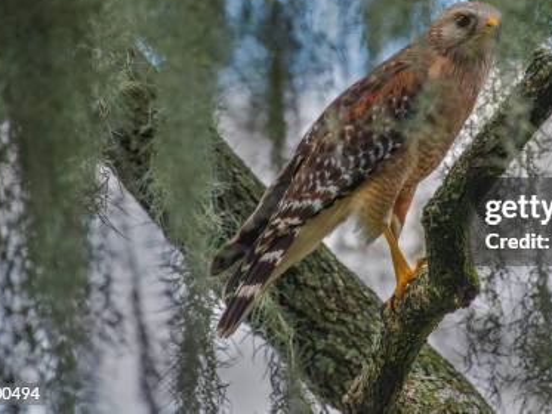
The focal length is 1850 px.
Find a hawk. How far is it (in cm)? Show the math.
Position in the image: (364, 158)
Endpoints: (219, 333), (497, 14)
Apparent size = √((497 - 219)² + (333 - 14)²) = 423 px
Physical size ≈ 43.0 cm
Distance from the camera = focal length · physical size / apparent size = 1850 · 43.0 / 423 = 188.1 cm
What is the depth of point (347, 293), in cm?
201.2
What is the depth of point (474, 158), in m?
1.577
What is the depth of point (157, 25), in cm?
115.2
